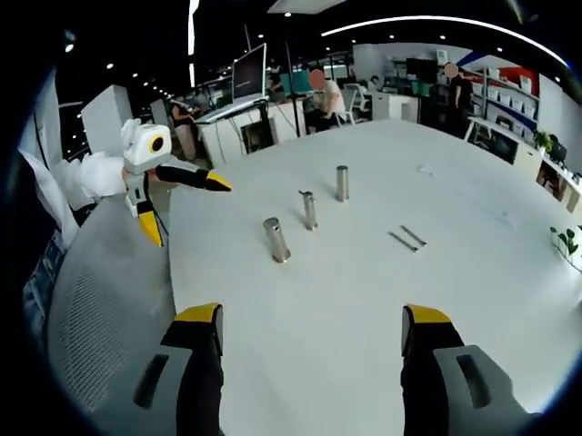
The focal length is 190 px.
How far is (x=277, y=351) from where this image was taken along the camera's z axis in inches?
6.54

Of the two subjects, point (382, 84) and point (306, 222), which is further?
point (382, 84)

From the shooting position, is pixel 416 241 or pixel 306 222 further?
pixel 306 222

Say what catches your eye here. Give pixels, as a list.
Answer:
- mesh chair (109,299)

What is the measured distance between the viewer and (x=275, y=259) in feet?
0.865

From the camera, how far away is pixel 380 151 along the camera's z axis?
1.716ft

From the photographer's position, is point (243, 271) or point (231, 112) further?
point (231, 112)

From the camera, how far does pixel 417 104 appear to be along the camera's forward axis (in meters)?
2.681

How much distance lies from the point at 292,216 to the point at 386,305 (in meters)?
0.208

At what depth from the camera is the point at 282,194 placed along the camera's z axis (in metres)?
0.389

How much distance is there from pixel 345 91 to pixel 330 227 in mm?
2729

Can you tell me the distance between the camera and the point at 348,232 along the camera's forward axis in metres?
0.286

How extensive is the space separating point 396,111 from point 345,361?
3742 millimetres

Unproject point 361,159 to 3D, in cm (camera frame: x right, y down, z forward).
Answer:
(15.9, -17.0, 48.2)

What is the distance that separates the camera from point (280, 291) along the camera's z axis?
8.85 inches

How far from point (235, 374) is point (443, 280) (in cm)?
27.2

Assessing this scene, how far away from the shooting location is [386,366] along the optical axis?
13.8 centimetres

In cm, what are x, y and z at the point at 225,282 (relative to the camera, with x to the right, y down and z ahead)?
(-10.3, 8.2, 24.0)
